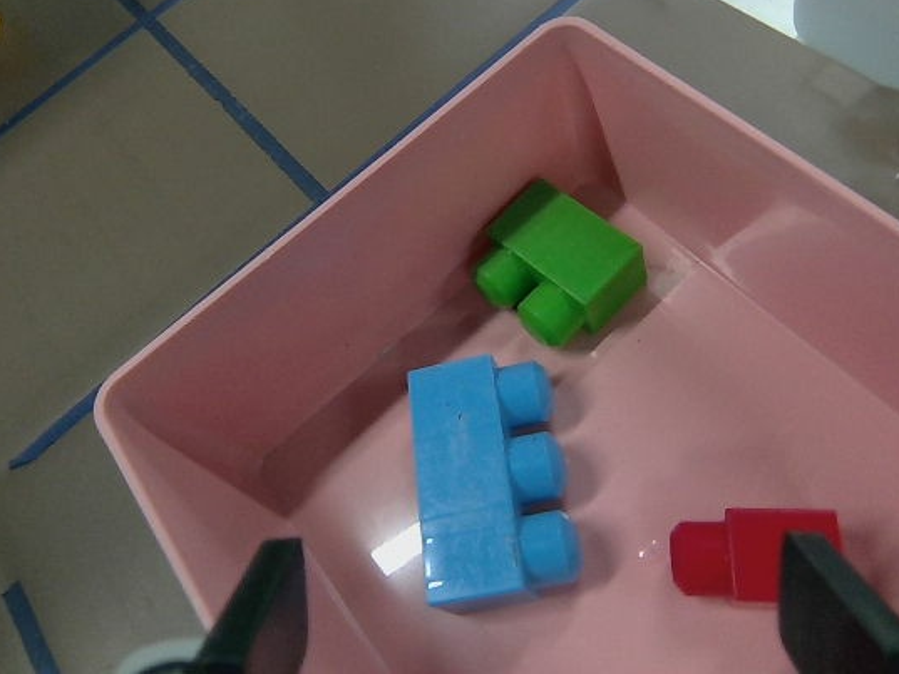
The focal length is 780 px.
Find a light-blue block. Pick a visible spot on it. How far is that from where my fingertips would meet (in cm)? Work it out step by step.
Where the fingertips would meet: pixel (537, 552), depth ≈ 16.0 cm
Light-blue block: pixel (489, 552), depth ≈ 29.4 cm
Ahead = object depth − fingertip depth = 29.4 − 16.0 = 13.4 cm
Right of the fingertips ≈ -0.8 cm
Down from the fingertips ≈ 4.8 cm
Distance = √(ahead² + right² + down²) = √(13.4² + (-0.8)² + 4.8²) = 14.3 cm
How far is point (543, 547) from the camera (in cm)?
29.4
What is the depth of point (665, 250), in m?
0.369
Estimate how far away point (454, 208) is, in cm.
35.2
